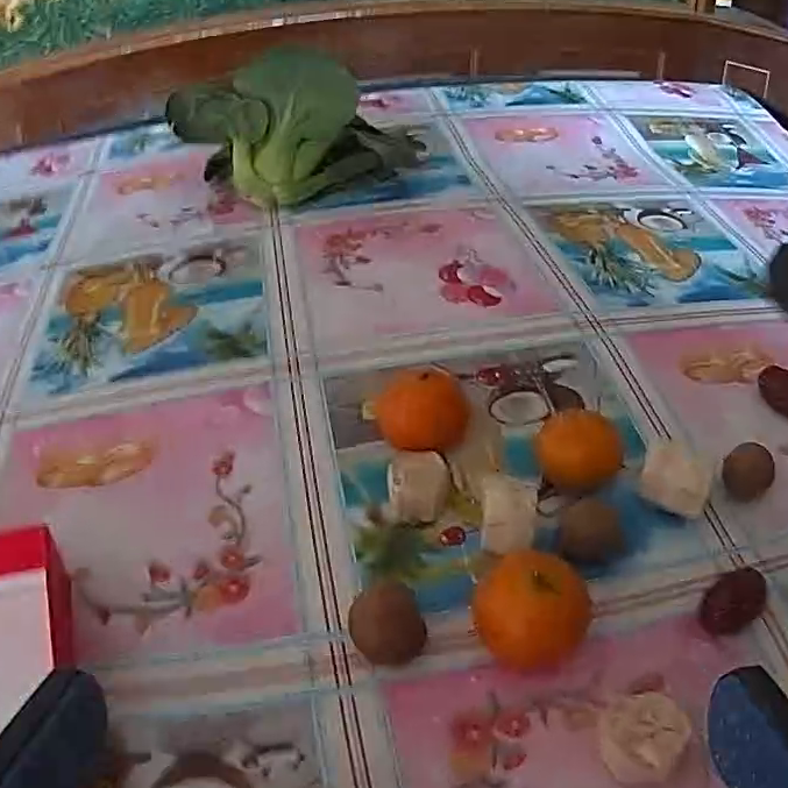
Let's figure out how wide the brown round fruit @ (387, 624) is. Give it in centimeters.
Approximately 2.2 cm.
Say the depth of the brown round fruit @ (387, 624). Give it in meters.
Its depth is about 0.207 m.
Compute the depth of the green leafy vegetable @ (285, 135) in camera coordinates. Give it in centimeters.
Somewhere near 39.9 cm.
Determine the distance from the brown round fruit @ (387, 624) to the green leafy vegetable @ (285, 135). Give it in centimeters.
roughly 32.3 cm
